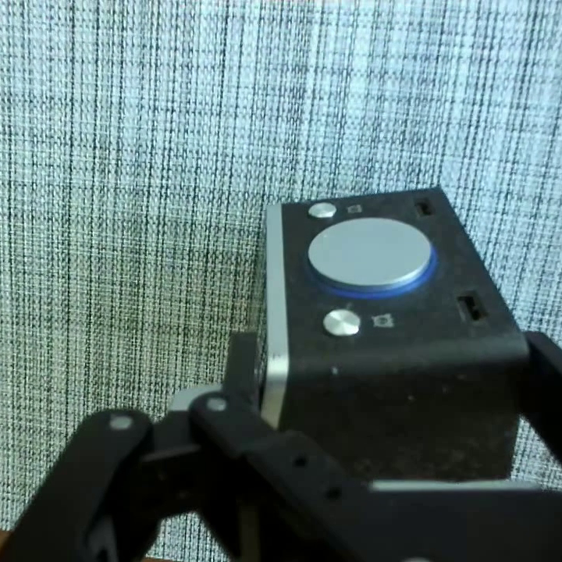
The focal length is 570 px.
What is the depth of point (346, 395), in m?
0.146
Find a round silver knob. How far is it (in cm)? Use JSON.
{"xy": [370, 252], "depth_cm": 17.6}
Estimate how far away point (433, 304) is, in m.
0.160
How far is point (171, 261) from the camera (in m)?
0.268
